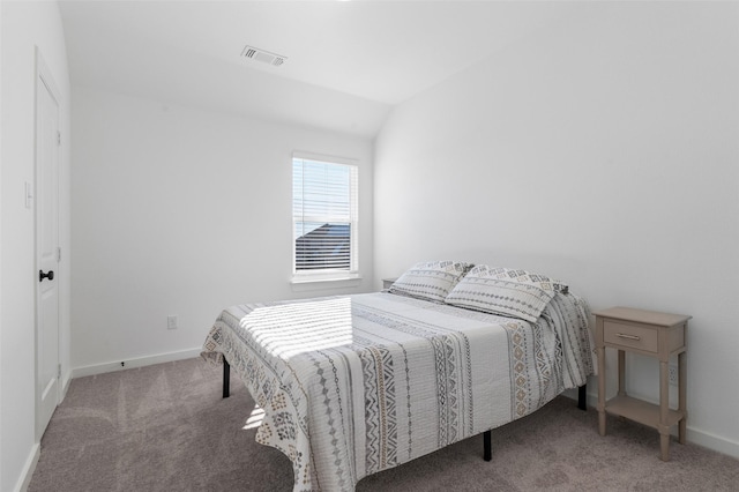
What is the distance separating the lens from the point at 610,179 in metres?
2.39

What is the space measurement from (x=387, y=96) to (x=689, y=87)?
8.57 ft

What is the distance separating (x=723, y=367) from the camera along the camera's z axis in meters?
1.95

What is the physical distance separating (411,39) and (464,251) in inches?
71.6

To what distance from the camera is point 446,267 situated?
3051 mm

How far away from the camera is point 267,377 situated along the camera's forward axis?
166cm

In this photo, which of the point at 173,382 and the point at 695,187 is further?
the point at 173,382

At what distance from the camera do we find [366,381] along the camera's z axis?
4.93ft

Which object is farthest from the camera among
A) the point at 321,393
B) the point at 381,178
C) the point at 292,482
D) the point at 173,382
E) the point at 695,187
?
the point at 381,178

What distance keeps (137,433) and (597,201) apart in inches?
126

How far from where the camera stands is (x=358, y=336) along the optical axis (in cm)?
182

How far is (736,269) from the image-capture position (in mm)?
1894

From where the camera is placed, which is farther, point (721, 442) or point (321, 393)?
point (721, 442)

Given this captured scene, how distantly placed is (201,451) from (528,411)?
177cm

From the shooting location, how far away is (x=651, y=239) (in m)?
2.20

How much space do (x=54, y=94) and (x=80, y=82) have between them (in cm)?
88

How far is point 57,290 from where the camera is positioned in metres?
2.53

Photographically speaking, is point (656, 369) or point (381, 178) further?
point (381, 178)

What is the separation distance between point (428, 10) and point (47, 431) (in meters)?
3.58

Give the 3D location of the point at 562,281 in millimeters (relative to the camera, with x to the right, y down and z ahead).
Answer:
(1383, 252, 2650)

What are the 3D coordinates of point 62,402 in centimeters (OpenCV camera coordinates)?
(-212, 108, 256)

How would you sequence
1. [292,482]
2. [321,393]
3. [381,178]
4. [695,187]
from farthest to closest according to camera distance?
[381,178]
[695,187]
[292,482]
[321,393]

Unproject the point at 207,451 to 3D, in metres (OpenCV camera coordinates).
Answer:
(-0.87, 1.09, 1.98)
